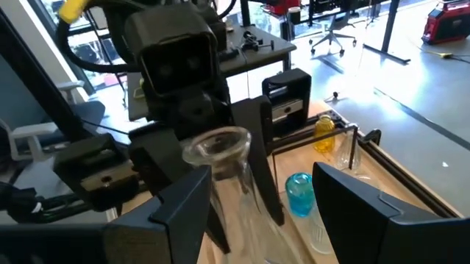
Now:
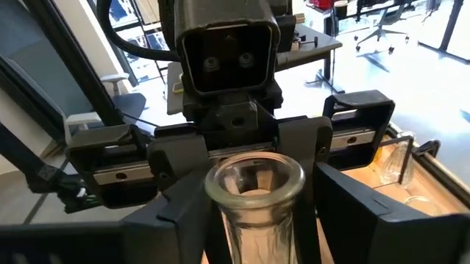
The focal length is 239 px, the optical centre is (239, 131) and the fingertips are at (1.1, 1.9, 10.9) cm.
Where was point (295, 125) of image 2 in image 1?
[243, 104]
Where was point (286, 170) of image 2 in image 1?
[239, 136]
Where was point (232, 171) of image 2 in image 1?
[200, 148]
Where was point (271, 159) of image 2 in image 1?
[228, 132]
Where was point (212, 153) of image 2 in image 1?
[182, 142]
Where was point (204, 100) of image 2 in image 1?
[165, 101]
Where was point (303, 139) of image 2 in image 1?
[250, 114]
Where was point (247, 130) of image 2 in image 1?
[206, 116]
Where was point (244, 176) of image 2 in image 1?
[210, 151]
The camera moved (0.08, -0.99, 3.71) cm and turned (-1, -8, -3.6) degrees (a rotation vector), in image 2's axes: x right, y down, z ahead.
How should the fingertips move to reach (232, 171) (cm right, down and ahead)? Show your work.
In image 1: (200, 148)
Lens distortion: small
Without the rotation = (200, 148) rotated by (1, 8, 3.6) degrees = (233, 142)
Parallax in y = 142 - 171 = -29 px
Pixels from centre = 142 - 131 = 11 px
Depth = (focal length * move down - pixels from centre * move ahead) / parallax = (239 * (-0.99) - 11 * 3.71) / (-29) = (-236.61 - 40.81) / (-29) = -277.42 / (-29) = 9.6 cm
Right of the camera = (x - centre x) * depth / focal length = (232 - 239) * 9.6 / 239 = -0.3 cm
Down from the camera = (y - centre y) * depth / focal length = (171 - 131) * 9.6 / 239 = 1.6 cm
From the fingertips = (right, down, depth) - fingertips = (-0.3, 1.6, 9.6) - (1.1, 1.9, 10.9) = (-1.4, -0.3, -1.3) cm
Between the fingers? yes
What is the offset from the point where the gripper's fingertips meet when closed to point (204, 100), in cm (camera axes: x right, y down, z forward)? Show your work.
In image 1: (165, 101)
Lens distortion: too large to triangulate
Estimated depth ~ 12.6 cm
Right of the camera = (x - centre x) * depth / focal length = (204 - 239) * 12.6 / 239 = -1.8 cm
Down from the camera = (y - centre y) * depth / focal length = (100 - 131) * 12.6 / 239 = -1.6 cm
From the fingertips = (right, down, depth) - fingertips = (-1.8, -1.6, 12.6) - (1.1, 1.9, 10.9) = (-2.9, -3.5, 1.7) cm
Between the fingers? no
